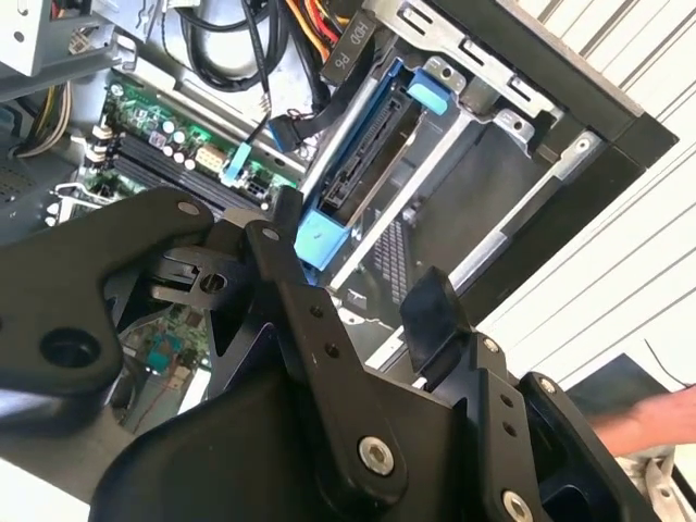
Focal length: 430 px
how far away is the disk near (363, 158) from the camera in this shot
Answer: 18.7 centimeters.
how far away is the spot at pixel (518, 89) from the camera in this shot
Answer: 15.4 centimeters.
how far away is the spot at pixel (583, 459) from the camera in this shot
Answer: 9.3 centimeters.
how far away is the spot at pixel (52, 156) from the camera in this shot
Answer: 35.2 centimeters.
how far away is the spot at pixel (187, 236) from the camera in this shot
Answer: 9.6 centimeters.
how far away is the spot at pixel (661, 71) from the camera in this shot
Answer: 29.6 centimeters.
